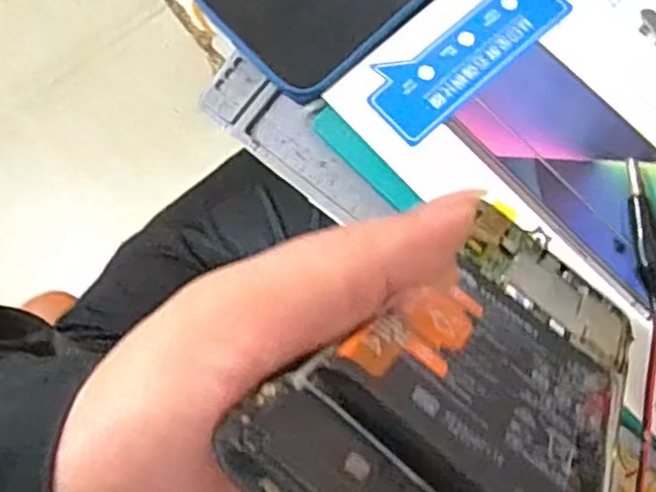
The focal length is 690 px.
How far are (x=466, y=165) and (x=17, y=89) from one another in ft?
3.661

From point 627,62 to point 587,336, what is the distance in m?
0.138

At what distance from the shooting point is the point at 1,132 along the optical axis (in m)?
1.197

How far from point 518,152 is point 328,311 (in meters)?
0.169

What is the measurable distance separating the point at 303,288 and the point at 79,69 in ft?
3.829

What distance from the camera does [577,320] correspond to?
21.2 centimetres

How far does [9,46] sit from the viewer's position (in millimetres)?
1220

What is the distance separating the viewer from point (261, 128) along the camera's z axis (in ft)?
1.014

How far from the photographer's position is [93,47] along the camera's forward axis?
3.877ft

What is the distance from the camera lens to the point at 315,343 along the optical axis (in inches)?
5.38

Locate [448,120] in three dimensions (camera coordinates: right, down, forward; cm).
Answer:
(5.2, -5.3, 28.4)

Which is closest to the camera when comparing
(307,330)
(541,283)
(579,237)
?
(307,330)

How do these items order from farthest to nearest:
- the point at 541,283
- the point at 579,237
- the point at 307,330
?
the point at 579,237, the point at 541,283, the point at 307,330

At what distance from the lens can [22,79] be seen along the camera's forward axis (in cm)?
120.9

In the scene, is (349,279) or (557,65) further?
(557,65)

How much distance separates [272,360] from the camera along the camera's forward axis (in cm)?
13.1

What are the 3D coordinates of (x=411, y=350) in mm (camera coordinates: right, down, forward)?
(18, 22, 146)

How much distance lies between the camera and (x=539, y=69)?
0.285m

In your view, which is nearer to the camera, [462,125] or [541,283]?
[541,283]

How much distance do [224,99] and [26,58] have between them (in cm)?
103.0

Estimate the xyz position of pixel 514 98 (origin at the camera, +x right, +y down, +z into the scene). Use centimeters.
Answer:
(8.0, -6.3, 28.4)
